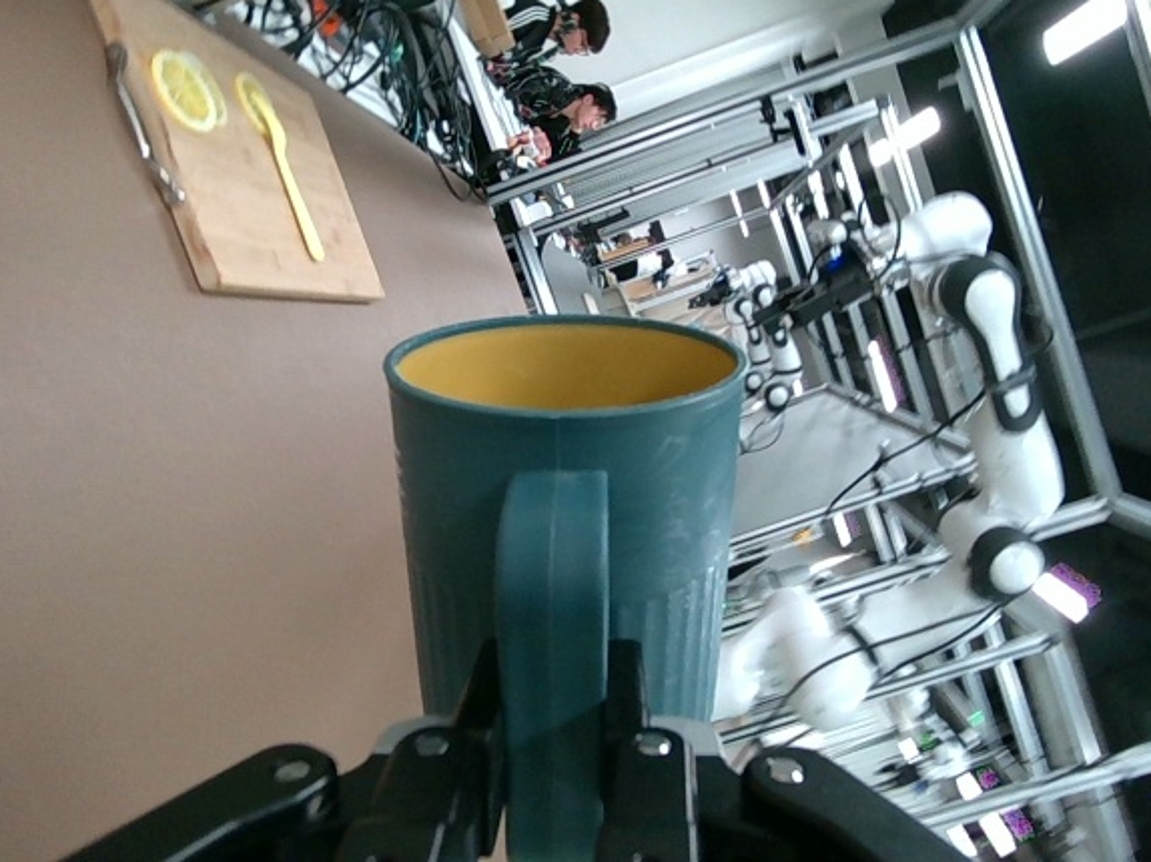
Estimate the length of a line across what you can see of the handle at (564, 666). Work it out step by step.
Real size ~ 1.7 cm
Endpoints: (500, 666), (604, 666)
Apparent size = 604 - 500 = 104 px
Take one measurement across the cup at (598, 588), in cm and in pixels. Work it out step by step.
Real size ~ 6.5 cm
Endpoints: (412, 588), (722, 588)
Apparent size = 722 - 412 = 310 px
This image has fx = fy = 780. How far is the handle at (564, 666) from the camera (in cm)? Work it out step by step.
Distance from the camera = focal length * real size / apparent size = 780 * 1.7 / 104 = 12.8 cm
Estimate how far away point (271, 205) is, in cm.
66.8
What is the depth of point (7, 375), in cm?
36.5
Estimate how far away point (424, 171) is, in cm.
134.3
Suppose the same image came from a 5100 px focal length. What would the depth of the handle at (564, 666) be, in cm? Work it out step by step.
Distance from the camera = focal length * real size / apparent size = 5100 * 1.7 / 104 = 83.4 cm
